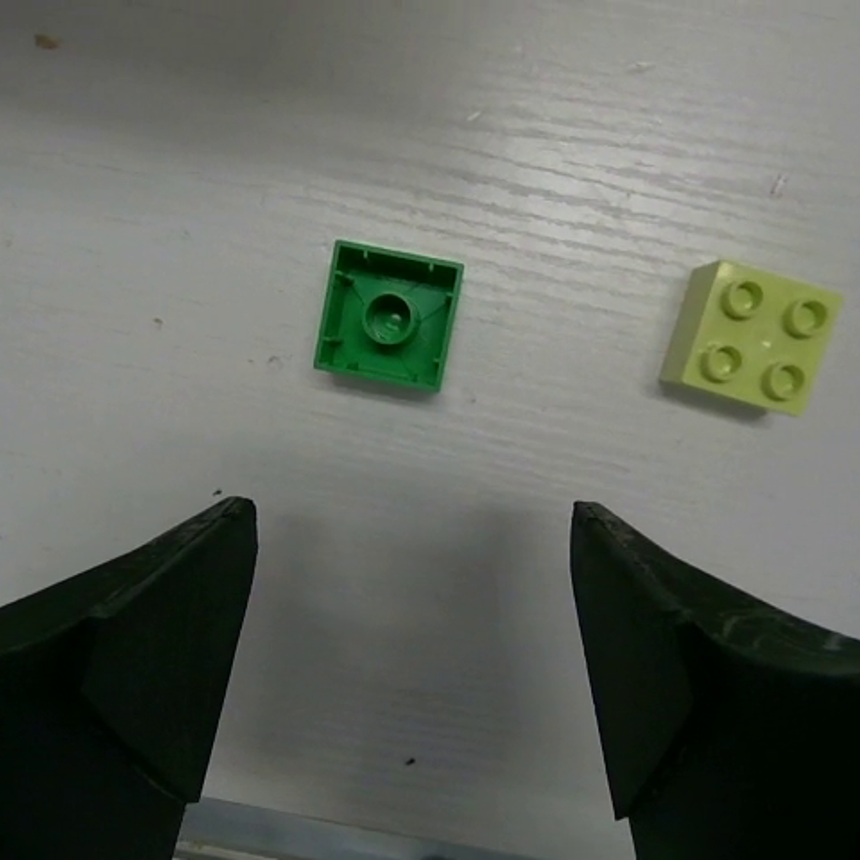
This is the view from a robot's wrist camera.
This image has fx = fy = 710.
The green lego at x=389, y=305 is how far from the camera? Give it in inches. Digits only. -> 7.1
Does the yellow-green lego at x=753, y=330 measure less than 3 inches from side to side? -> Yes
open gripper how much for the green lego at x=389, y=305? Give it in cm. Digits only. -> 3.3
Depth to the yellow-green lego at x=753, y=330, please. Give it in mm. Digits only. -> 171
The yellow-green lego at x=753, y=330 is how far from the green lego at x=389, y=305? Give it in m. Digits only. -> 0.090
